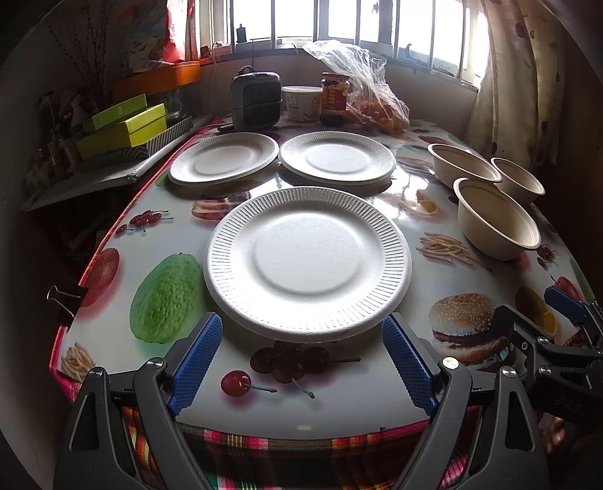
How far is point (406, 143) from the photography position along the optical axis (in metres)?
0.439

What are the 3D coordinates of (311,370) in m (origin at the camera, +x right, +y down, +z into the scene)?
(0.007, 0.073, 0.131)

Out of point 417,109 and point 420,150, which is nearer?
point 420,150

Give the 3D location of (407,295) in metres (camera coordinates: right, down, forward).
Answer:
(0.085, 0.034, 0.169)

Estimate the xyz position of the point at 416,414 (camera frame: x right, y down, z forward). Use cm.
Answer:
(7.2, 10.0, 10.5)

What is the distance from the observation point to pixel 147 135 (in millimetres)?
426

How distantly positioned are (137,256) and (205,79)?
2.428 ft

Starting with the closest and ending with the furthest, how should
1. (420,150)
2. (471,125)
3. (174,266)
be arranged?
1. (174,266)
2. (420,150)
3. (471,125)

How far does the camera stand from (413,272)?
185mm

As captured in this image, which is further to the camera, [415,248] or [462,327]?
[415,248]

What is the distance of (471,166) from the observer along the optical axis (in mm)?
301

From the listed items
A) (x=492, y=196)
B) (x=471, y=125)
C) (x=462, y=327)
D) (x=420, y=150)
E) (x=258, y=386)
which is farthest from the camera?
(x=471, y=125)

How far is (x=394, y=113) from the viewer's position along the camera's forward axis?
463 mm

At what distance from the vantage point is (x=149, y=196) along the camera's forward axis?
274 mm

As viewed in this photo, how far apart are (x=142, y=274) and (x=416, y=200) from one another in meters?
0.322

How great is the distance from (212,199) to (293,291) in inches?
6.55

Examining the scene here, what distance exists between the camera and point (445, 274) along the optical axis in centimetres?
18.3

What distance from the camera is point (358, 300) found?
0.163 m

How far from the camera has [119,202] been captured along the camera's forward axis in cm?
59.4

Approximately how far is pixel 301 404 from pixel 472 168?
0.423 metres

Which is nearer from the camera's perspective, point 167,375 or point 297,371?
point 167,375

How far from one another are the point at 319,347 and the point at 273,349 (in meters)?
0.029

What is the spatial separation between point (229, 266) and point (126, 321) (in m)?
0.105
